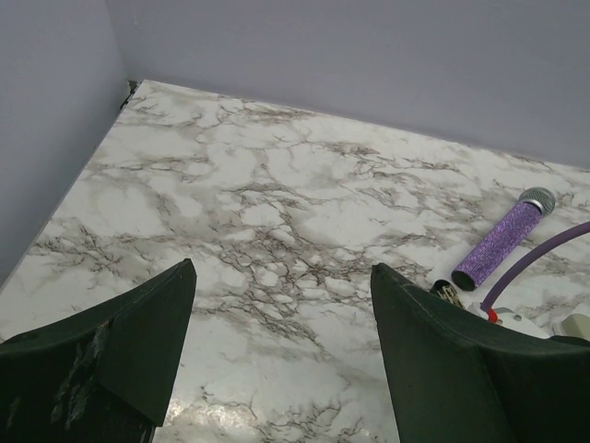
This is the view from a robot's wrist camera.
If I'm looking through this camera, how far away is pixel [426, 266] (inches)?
Around 19.7 in.

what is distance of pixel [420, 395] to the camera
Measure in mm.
90 mm.

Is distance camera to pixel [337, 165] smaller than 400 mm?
no

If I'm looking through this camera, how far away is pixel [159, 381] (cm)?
Looks like 11.0 cm.

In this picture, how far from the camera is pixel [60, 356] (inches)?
That's 2.6 in.

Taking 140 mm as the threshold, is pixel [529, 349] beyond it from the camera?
no

